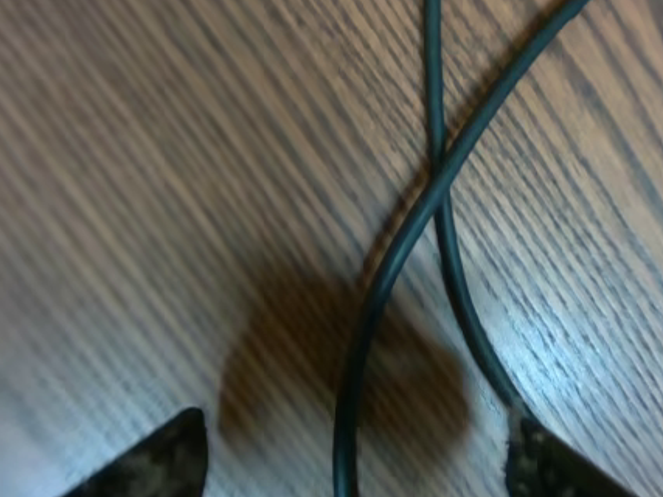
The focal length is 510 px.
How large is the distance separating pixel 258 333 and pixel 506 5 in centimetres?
8.6

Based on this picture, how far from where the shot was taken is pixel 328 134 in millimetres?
105

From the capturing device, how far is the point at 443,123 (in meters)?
0.104

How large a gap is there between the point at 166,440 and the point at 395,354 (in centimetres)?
4.9

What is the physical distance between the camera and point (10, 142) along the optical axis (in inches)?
4.11

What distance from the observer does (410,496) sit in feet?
0.359

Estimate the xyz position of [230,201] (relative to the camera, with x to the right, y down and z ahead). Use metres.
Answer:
(-0.020, -0.010, 0.105)

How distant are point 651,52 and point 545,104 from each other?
0.087 feet

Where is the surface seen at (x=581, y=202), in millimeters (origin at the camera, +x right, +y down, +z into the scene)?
(55, -10, 107)

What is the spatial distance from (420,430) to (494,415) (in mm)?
17

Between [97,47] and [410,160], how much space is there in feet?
0.218

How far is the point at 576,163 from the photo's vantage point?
0.106 m

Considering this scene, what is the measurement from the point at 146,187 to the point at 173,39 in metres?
0.030

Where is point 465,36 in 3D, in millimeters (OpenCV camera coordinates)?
(28, -44, 105)

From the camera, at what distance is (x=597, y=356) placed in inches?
4.27

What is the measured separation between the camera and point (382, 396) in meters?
0.108

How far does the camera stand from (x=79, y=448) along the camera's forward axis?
108 millimetres

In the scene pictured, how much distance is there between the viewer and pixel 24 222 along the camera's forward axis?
10.5 cm
